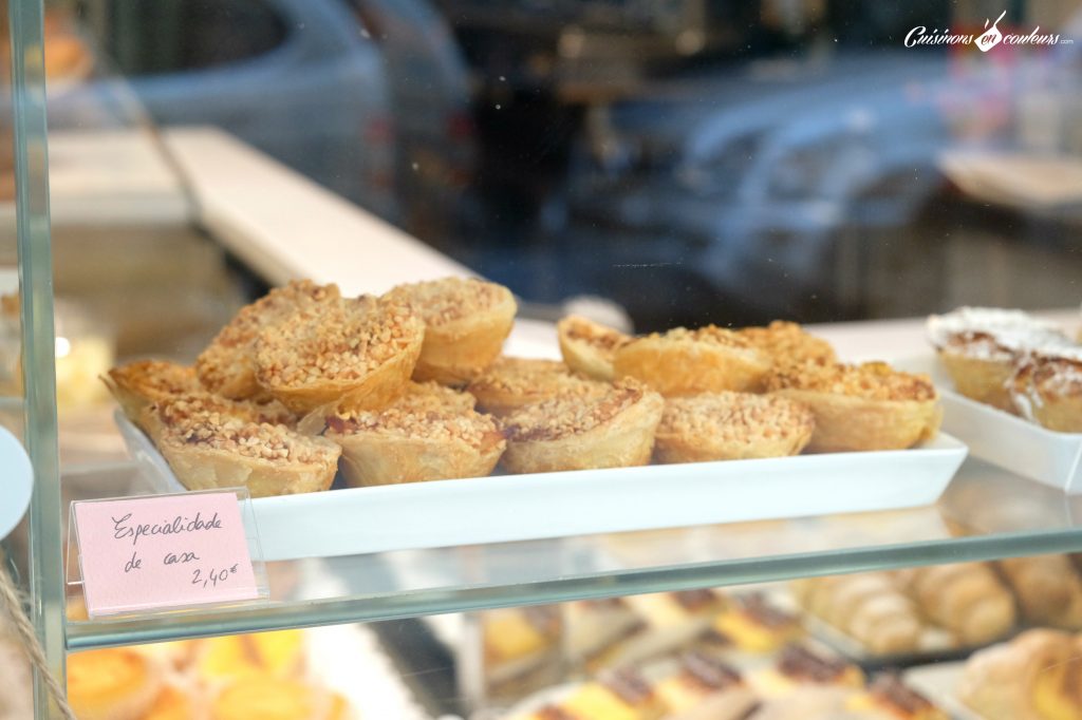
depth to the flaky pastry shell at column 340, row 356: 31 in
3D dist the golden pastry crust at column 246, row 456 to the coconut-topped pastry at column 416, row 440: 3 in
